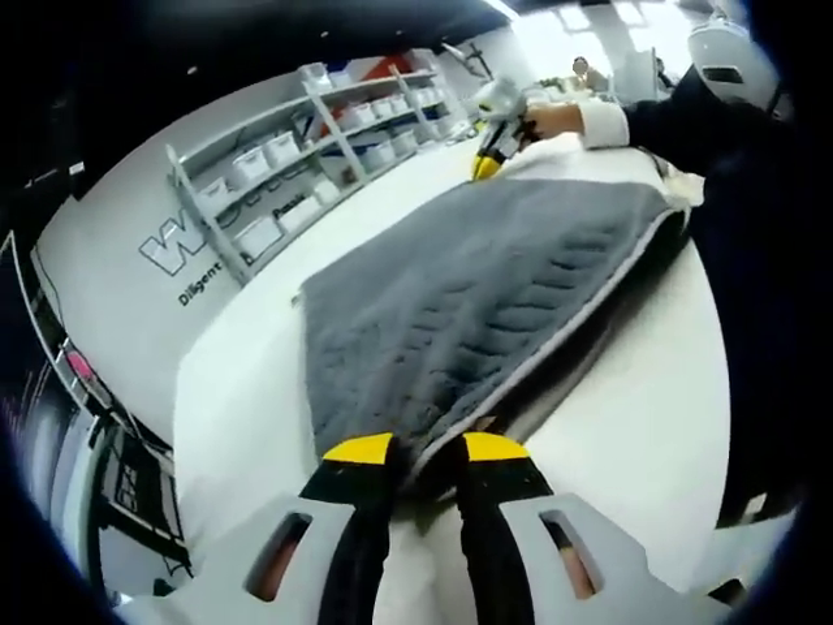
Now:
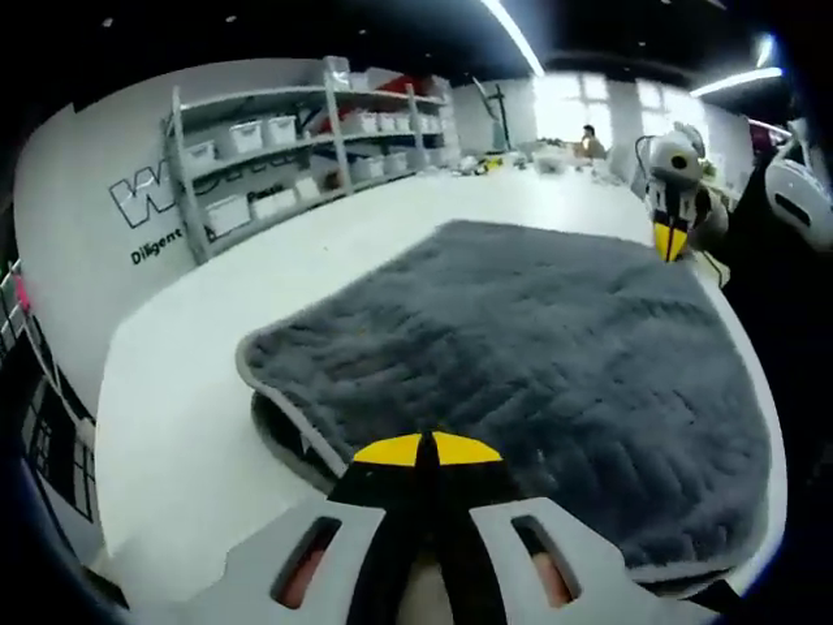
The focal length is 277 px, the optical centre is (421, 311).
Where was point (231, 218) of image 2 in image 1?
[262, 238]
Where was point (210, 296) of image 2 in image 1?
[247, 314]
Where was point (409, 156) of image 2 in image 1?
[416, 132]
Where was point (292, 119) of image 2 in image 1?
[289, 134]
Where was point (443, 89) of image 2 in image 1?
[427, 59]
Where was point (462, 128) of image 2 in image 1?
[461, 90]
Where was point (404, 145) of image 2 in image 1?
[408, 123]
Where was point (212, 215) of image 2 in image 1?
[244, 241]
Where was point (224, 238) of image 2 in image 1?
[261, 258]
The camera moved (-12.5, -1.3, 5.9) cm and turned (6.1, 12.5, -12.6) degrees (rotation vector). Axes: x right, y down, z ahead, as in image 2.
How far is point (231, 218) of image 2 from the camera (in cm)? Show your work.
Same point in image 1: (262, 238)
Lens distortion: too large to triangulate
Depth by eye ≈ 173.8 cm
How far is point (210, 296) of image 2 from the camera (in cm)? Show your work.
Same point in image 1: (247, 314)
Lens distortion: too large to triangulate
Depth by eye ≈ 39.1 cm
